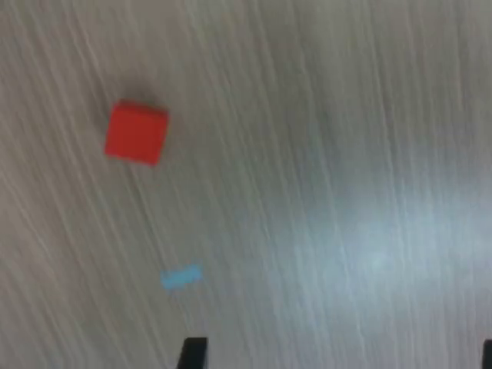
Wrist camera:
Width-wise, the red cube at 137,130 comes in at 1.0 inches.
Seen from the camera, the red cube at 137,130 lies at a depth of 8.7 inches.
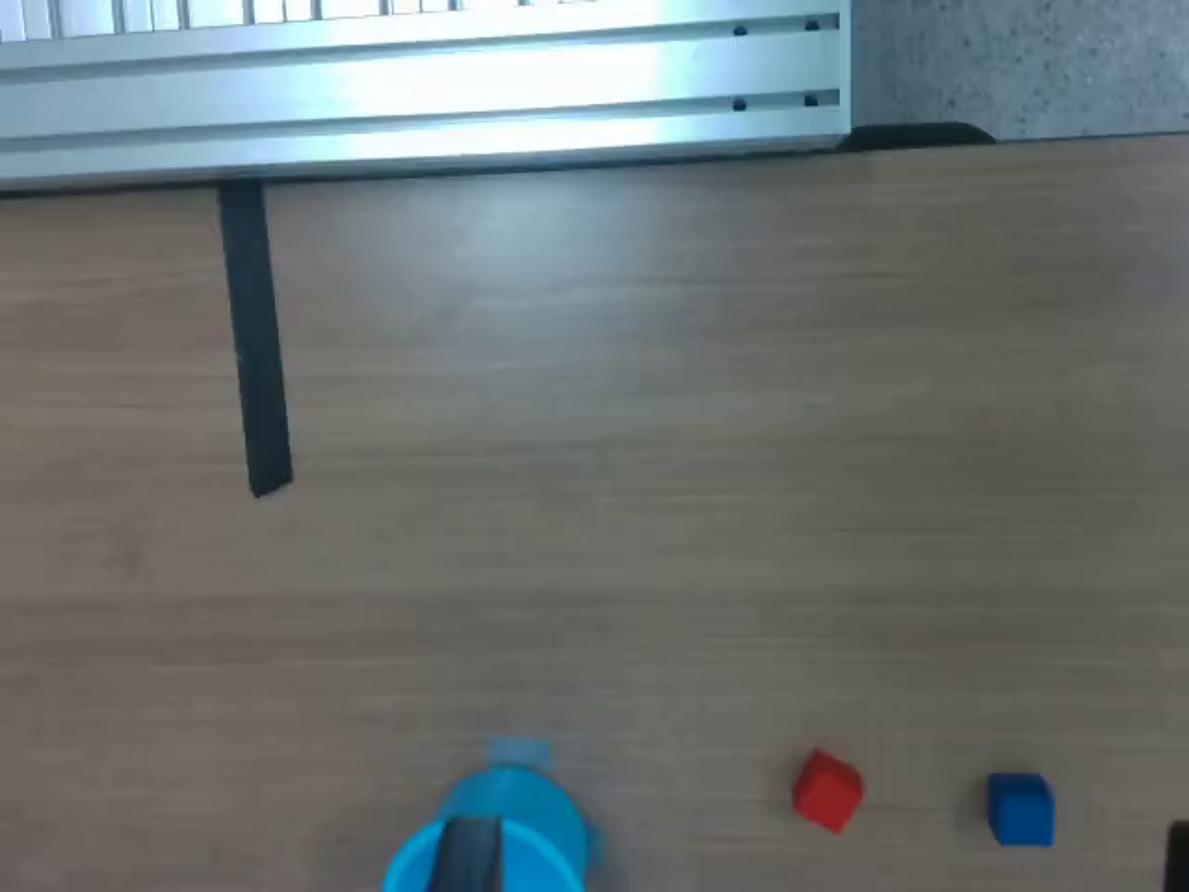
Seen from the camera, the light blue cup at 547,837 lies at a depth of 21.0 inches.
